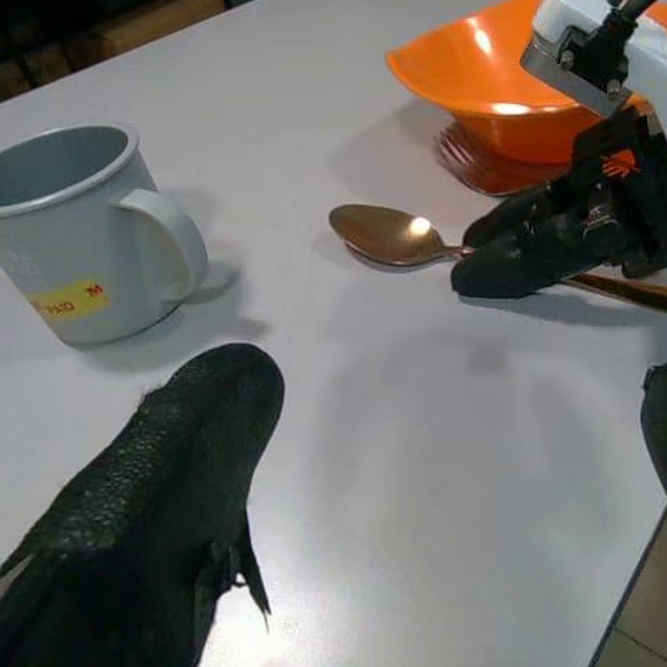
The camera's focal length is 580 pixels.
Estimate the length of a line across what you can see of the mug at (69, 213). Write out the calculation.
Real span ≈ 9.7 cm
Edges: (21, 142), (146, 328)
Span in pixels = √((146 - 21)² + (328 - 142)²) = 224 px
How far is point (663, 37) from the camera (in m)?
0.180
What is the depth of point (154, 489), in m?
0.062
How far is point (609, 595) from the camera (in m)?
0.175
